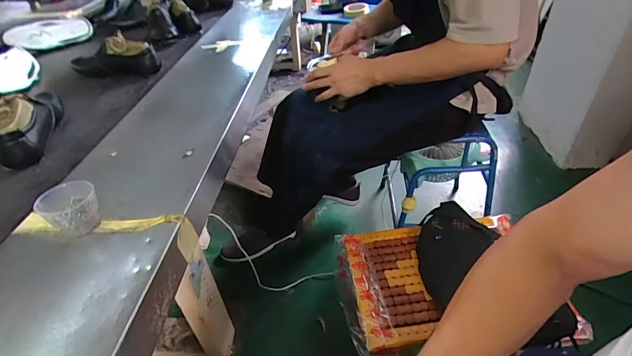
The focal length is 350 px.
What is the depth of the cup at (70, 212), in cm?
46.0
